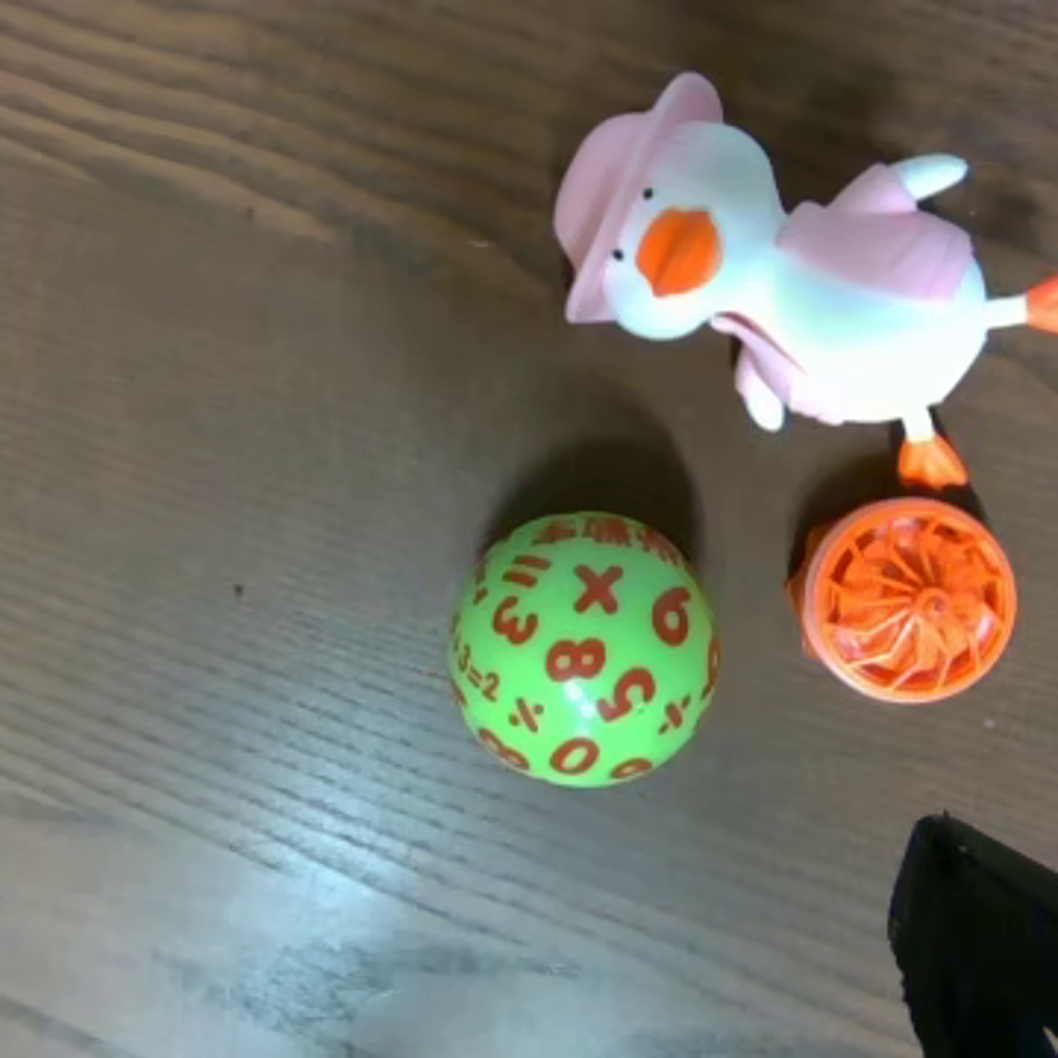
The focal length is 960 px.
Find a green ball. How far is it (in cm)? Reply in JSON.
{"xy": [583, 630], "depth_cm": 20.6}
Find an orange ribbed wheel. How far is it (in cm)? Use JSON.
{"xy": [903, 592], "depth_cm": 23.7}
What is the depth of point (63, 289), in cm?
27.9
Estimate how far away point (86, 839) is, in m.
0.286
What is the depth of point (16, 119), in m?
0.278
